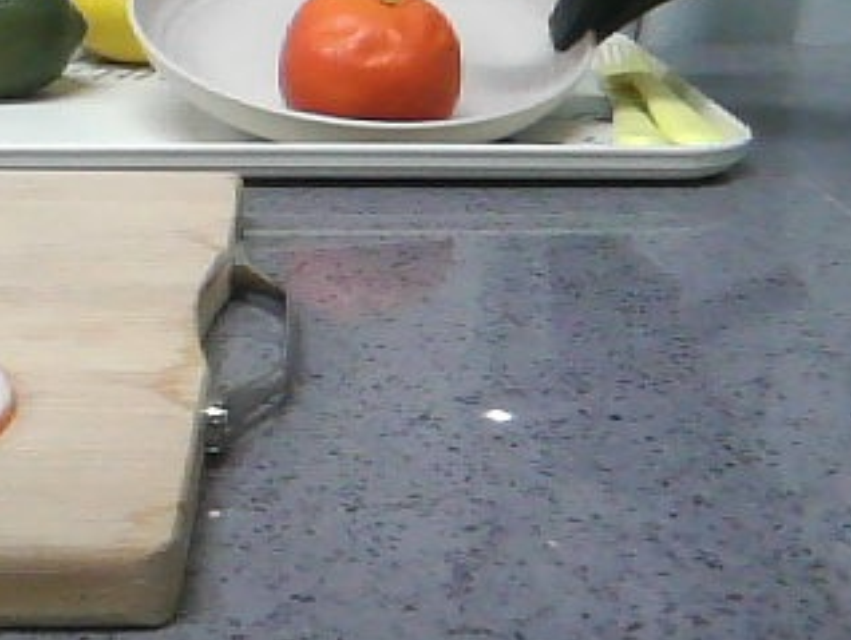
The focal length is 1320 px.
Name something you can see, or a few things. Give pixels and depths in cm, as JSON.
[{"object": "orange mandarin", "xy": [349, 49], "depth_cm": 47.8}, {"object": "beige round plate", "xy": [215, 12], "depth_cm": 59.3}]
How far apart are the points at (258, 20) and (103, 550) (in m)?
0.410
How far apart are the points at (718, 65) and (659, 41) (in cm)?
4.2
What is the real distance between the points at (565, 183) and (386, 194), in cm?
6.5
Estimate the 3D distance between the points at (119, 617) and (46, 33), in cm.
41.4
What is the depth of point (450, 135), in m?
0.487
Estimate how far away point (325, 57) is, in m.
0.482
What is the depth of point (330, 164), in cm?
48.1
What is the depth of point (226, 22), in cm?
58.6
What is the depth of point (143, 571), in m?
0.227
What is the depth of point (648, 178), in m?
0.480
